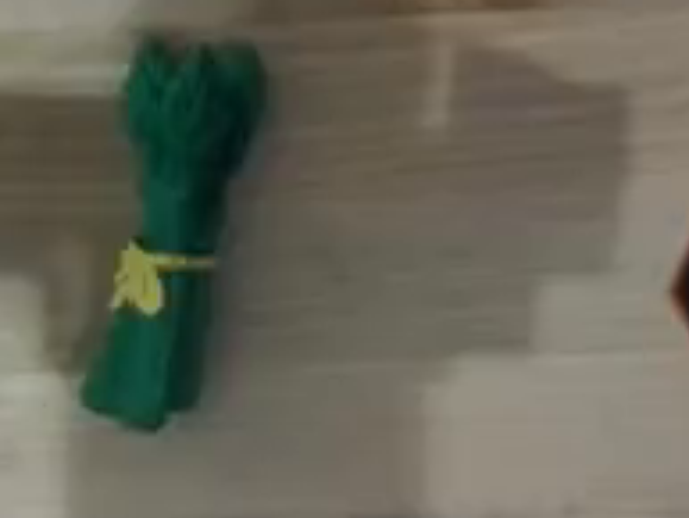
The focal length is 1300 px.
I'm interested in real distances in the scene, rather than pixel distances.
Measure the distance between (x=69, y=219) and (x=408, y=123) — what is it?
0.093m

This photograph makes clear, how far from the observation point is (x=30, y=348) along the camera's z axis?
33.9cm

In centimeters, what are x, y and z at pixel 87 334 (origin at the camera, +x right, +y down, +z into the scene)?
(-6.8, 2.0, 34.2)

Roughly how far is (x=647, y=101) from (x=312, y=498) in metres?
0.137

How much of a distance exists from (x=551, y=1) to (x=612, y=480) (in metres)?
0.130

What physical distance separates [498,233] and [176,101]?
98 millimetres

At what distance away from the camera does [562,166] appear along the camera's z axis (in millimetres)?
364

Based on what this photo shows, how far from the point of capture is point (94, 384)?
1.080ft

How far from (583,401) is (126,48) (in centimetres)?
15.6

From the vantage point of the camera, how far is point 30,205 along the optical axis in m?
0.334

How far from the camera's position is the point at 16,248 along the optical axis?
33.5cm

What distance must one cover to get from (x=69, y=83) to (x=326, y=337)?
0.317 ft

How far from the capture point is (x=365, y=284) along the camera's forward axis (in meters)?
0.357

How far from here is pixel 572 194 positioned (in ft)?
1.199

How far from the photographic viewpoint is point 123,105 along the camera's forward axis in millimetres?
335

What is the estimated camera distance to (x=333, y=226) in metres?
0.353

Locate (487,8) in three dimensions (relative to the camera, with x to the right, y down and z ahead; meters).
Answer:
(0.035, -0.065, 0.354)

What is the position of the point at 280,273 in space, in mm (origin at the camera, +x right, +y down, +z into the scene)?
(-17, 4, 351)
